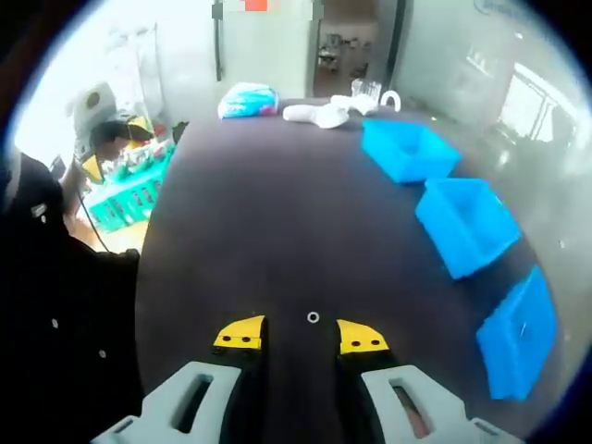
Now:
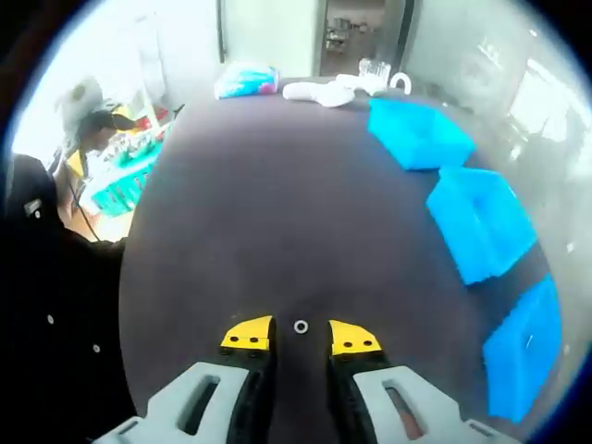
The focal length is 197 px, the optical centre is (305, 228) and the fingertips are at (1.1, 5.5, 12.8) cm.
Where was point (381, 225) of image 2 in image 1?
[376, 232]
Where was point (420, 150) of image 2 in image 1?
[409, 165]
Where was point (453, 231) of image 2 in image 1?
[441, 235]
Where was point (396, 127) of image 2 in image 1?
[387, 144]
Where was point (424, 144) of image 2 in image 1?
[412, 159]
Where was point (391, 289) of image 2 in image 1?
[386, 288]
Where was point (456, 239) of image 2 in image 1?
[443, 240]
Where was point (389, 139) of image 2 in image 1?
[381, 155]
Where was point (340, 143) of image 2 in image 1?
[337, 162]
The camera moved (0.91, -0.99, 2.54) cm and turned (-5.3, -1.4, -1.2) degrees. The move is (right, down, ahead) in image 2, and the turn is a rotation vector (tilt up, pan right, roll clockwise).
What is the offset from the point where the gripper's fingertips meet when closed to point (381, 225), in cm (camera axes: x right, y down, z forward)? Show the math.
In image 1: (376, 232)
Lens distortion: too large to triangulate
Depth ≈ 17.8 cm
Right of the camera ≈ 7.2 cm
Down from the camera ≈ -0.3 cm
From the fingertips = (right, down, depth) − fingertips = (7.2, -0.3, 17.8) − (1.1, 5.5, 12.8) = (6.1, -5.8, 5.0) cm
Would closing now pinch that exact spot? no
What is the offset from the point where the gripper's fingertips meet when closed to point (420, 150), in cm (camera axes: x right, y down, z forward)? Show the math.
In image 1: (409, 165)
Lens distortion: too large to triangulate
Depth ≈ 19.7 cm
Right of the camera ≈ 14.0 cm
Down from the camera ≈ -9.6 cm
From the fingertips = (right, down, depth) − fingertips = (14.0, -9.6, 19.7) − (1.1, 5.5, 12.8) = (12.9, -15.1, 6.9) cm
Would closing now pinch that exact spot? no
